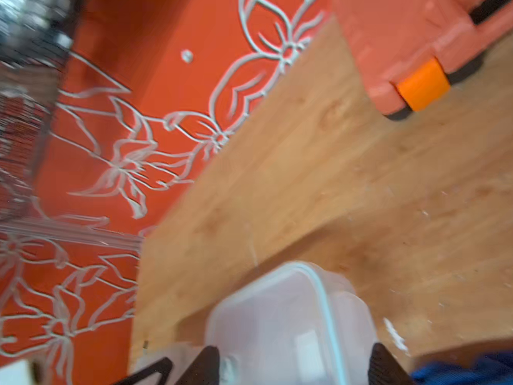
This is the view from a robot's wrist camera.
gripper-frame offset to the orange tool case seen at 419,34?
106 millimeters right, then 117 millimeters up, then 203 millimeters forward
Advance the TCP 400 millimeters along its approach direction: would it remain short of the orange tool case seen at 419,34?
no
